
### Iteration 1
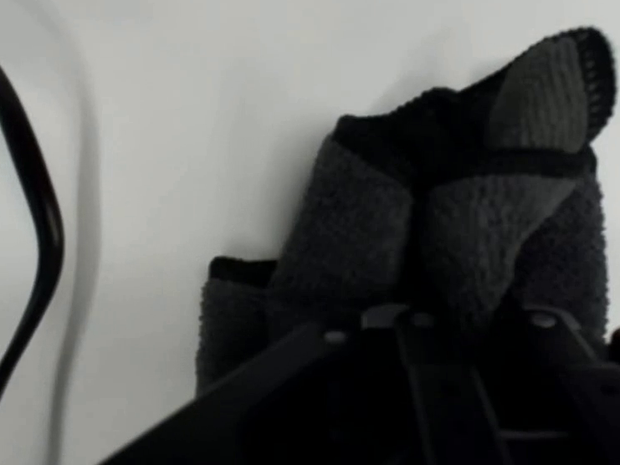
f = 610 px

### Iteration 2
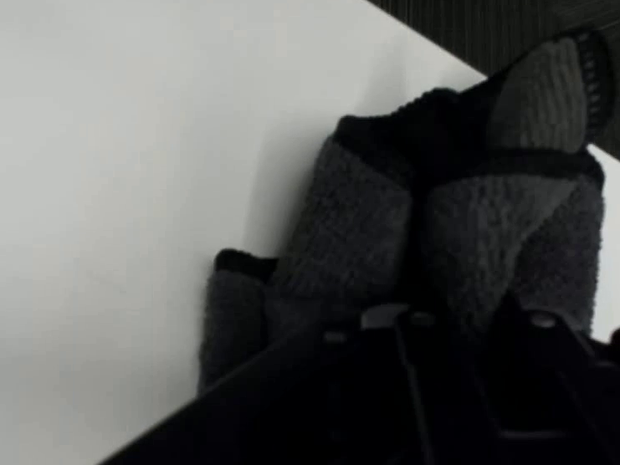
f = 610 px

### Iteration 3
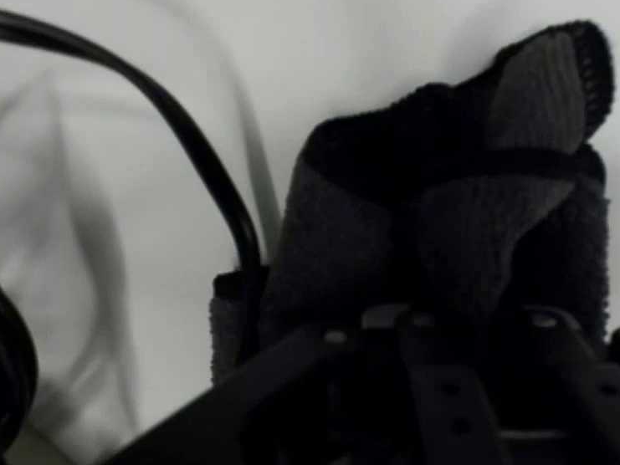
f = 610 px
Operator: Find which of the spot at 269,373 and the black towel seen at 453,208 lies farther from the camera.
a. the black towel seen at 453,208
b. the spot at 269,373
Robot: a
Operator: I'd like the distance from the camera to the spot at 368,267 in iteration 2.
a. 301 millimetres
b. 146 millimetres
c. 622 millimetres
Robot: b
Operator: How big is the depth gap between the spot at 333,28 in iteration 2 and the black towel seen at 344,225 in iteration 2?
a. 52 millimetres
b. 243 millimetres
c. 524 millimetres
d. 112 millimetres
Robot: a
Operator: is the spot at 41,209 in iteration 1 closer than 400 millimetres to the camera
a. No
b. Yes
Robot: b
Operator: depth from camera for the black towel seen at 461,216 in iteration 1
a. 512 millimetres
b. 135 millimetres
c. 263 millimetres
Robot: b
